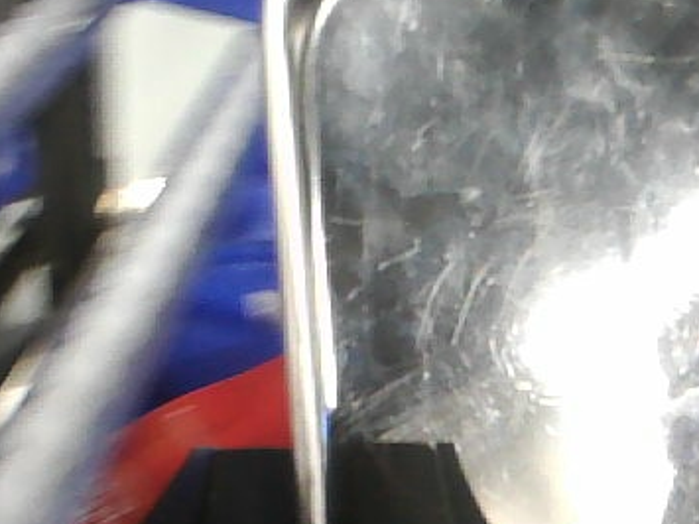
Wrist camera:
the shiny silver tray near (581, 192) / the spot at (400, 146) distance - 3.0 cm.
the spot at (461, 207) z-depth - 14.8 cm.
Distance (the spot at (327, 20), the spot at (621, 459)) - 8.2 cm.
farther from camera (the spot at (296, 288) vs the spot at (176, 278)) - The spot at (176, 278).
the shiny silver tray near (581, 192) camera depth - 15.4 cm.
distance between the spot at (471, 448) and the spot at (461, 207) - 3.7 cm.
